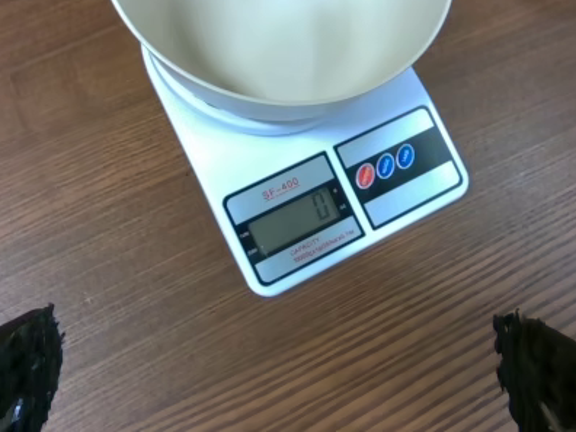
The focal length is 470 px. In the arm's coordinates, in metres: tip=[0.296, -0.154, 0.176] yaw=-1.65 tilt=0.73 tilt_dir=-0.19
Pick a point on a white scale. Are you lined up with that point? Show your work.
White scale: at (316, 186)
Going straight down, the gripper lands at: (255, 313)
Gap right in the picture ≈ 0.032 m
Gap up in the picture ≈ 0.072 m
Picture right, in the arm's axes = (cos(yaw), sin(yaw)) = (cos(-1.65), sin(-1.65)) = (-0.079, -0.997)
Picture up, in the arm's axes = (-sin(yaw), cos(yaw)) = (0.997, -0.079)
Move = gap right · picture right + gap up · picture up = 0.032 · (-0.079, -0.997) + 0.072 · (0.997, -0.079) = (0.069, -0.038) m
Target = tip + move = (0.296, -0.154) + (0.069, -0.038) = (0.365, -0.192) m
Length of the move = √(0.069² + (-0.038)²) = 0.079 m
Lined up (within 0.02 m)? 0.079 ≥ 0.02, so no
